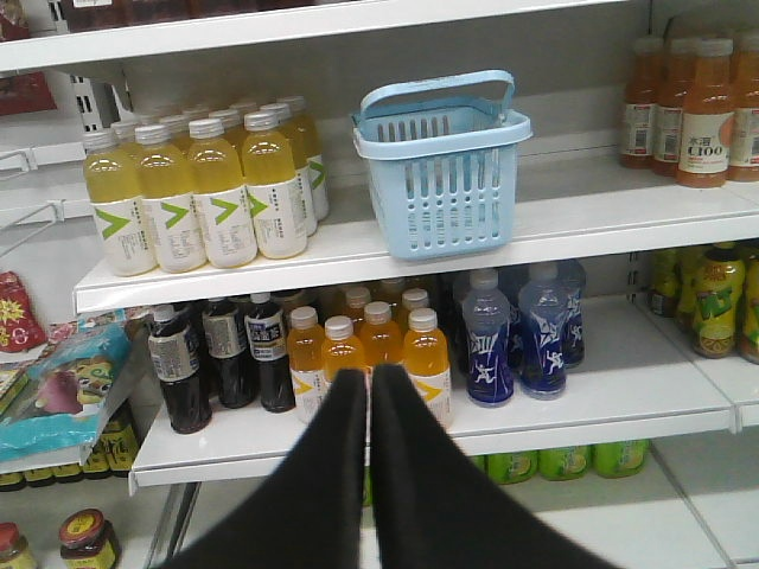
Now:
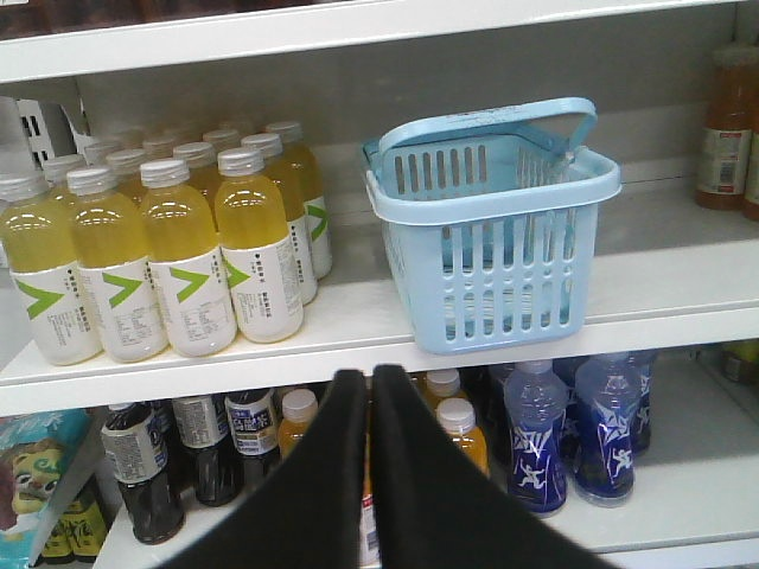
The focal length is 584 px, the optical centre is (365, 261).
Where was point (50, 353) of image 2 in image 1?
[118, 266]
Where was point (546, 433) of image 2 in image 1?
[493, 336]
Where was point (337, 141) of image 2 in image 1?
[332, 116]
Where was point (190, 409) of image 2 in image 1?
[217, 325]
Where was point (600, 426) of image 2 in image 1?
[536, 333]
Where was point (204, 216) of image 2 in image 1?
[234, 161]
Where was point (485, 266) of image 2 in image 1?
[437, 191]
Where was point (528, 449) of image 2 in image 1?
[481, 351]
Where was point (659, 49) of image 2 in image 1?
[590, 40]
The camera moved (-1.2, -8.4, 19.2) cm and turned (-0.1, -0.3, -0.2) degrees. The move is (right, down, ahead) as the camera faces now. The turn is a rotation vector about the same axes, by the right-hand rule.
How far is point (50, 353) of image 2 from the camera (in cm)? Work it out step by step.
In image 1: (118, 266)
Lens distortion: small
Without the rotation = (118, 266) rotated by (0.1, 0.3, 0.2) degrees = (122, 264)
Shift in y = 264 − 353 = -89 px
Pixels from centre = 264 − 261 = 3 px
Depth = (focal length × move down − pixels from centre × move ahead) ÷ shift = (584 × (-8.4) − 3 × 19.2) ÷ (-89) = (-4905.6 − 57.6) ÷ (-89) = -4963.2 ÷ (-89) = 55.8 cm
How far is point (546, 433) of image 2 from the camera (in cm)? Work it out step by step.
In image 1: (493, 336)
Lens distortion: small
Without the rotation = (493, 336) rotated by (0.1, 0.3, 0.2) degrees = (496, 336)
Shift in y = 336 − 433 = -97 px
Pixels from centre = 336 − 261 = 75 px
Depth = (focal length × move down − pixels from centre × move ahead) ÷ shift = (584 × (-8.4) − 75 × 19.2) ÷ (-97) = (-4905.6 − 1440) ÷ (-97) = -6345.6 ÷ (-97) = 65.4 cm
